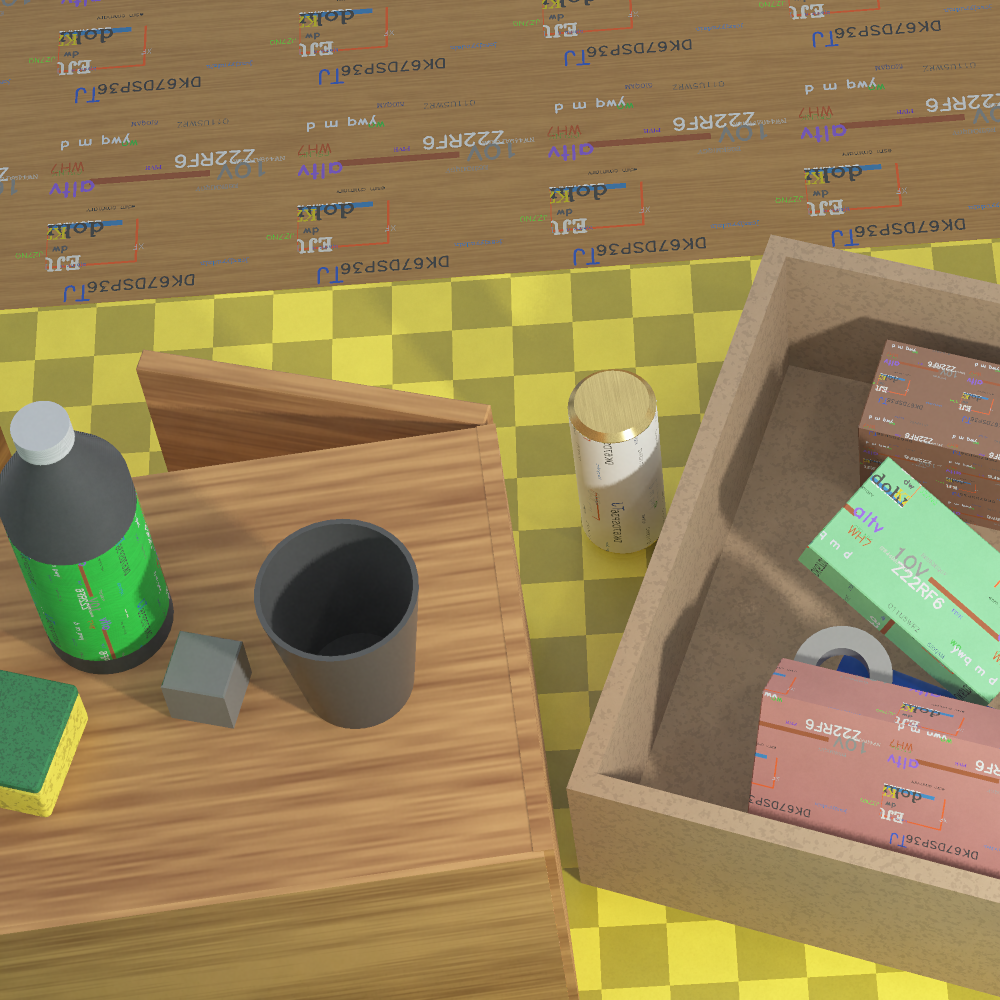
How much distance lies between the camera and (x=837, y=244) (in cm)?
305.5

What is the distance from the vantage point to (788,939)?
1954mm

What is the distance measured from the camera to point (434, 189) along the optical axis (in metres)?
3.129

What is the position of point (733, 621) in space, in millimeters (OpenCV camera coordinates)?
(143, 75, 2069)

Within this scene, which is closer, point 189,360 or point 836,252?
point 189,360

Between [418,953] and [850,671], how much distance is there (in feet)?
1.053

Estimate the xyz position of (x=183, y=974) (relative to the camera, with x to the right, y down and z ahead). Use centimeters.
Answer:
(-16.9, 25.4, 180.3)

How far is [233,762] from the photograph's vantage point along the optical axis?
5.845ft

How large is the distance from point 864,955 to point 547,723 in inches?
9.65

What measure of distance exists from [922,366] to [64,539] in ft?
1.950

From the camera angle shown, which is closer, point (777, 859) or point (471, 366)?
point (777, 859)

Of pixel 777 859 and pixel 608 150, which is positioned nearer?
pixel 777 859

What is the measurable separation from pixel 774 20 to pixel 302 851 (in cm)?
162.8

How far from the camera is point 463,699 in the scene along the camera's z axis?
1.790 metres

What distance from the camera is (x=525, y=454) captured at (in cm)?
215.2

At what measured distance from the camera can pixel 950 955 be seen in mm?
1900

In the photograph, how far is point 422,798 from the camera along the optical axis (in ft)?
5.775
